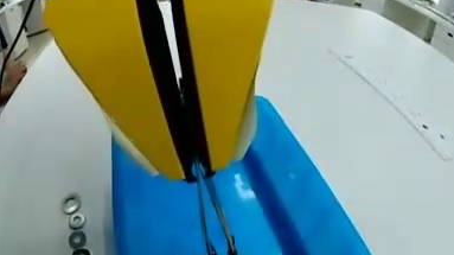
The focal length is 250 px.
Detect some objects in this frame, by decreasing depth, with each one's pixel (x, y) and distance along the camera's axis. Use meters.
1. white power strip: [434, 134]; 0.265 m
2. metal washer: [71, 204]; 0.178 m
3. metal washer: [77, 221]; 0.168 m
4. metal washer: [77, 238]; 0.157 m

